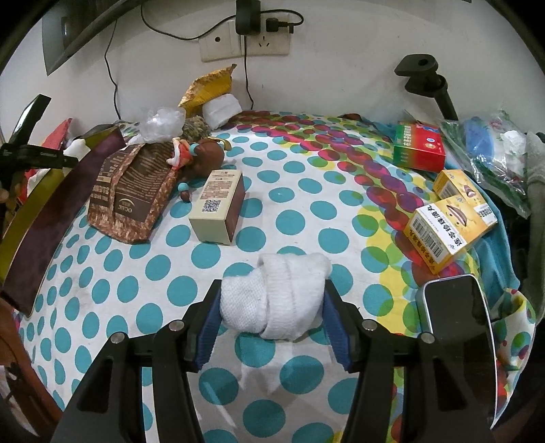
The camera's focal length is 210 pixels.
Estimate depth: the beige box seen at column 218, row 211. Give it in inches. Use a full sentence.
The beige box seen at column 218, row 211 is at a depth of 5.8 inches.
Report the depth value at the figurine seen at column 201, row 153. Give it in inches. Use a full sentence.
The figurine seen at column 201, row 153 sits 7.7 inches from the camera.
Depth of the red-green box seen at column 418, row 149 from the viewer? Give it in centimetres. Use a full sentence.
From where the picture was taken, the red-green box seen at column 418, row 149 is about 19.7 centimetres away.
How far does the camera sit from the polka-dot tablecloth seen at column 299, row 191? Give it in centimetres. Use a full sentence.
Looking through the camera, the polka-dot tablecloth seen at column 299, row 191 is about 20.1 centimetres away.
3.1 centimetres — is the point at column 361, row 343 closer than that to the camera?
Nope.
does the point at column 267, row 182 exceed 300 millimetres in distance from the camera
Nope.
